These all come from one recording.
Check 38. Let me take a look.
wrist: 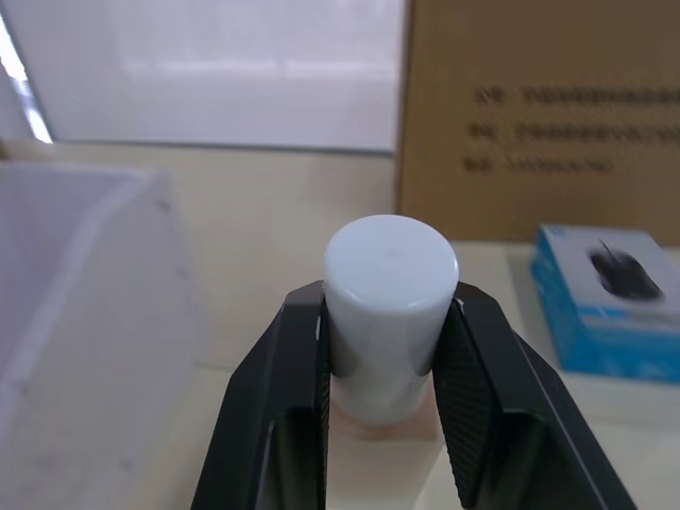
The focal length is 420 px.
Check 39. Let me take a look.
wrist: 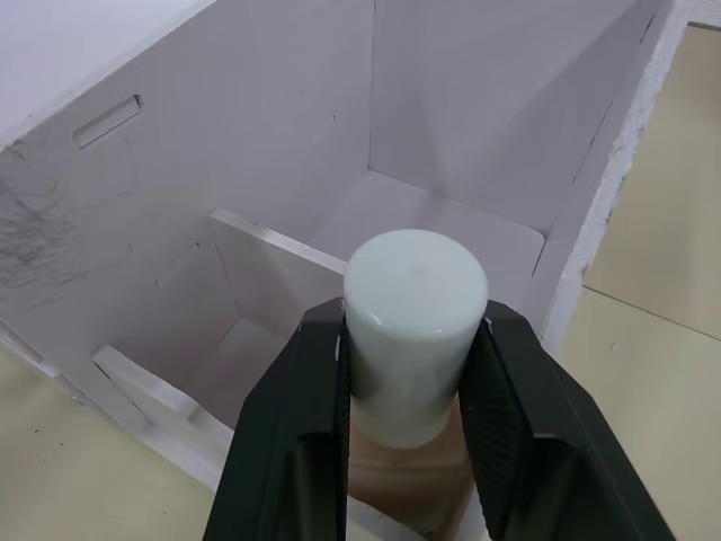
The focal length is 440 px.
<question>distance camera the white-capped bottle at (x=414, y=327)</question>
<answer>7.1 centimetres.</answer>
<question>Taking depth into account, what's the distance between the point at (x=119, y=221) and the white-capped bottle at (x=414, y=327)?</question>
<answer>8.8 centimetres.</answer>
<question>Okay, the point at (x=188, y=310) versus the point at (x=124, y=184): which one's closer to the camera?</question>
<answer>The point at (x=124, y=184).</answer>
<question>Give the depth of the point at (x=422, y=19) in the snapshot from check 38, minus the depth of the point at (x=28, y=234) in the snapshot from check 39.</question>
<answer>20.6 centimetres.</answer>
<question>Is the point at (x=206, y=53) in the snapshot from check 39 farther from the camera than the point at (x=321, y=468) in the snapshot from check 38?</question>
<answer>Yes.</answer>
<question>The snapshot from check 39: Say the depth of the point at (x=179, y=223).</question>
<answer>14.0 centimetres.</answer>
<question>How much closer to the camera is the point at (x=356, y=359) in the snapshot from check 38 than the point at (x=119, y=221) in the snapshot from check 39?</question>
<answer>3.7 centimetres.</answer>
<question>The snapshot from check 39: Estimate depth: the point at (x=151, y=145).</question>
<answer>11.7 centimetres.</answer>
